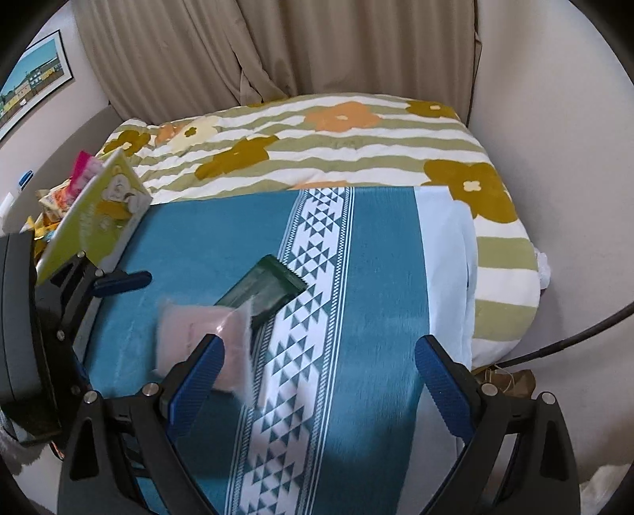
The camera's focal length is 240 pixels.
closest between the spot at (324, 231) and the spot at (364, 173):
spot at (324, 231)
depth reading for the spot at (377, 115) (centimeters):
75.5
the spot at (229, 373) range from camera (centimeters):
15.9
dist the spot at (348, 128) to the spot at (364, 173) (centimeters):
27.7
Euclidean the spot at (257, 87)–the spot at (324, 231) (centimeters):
119.2
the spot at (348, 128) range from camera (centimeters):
72.0
